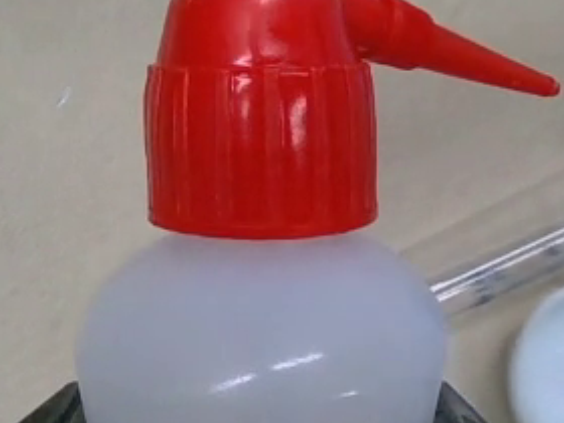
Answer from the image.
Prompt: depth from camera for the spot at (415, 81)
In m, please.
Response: 0.31 m

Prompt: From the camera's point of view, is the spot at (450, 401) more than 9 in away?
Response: no

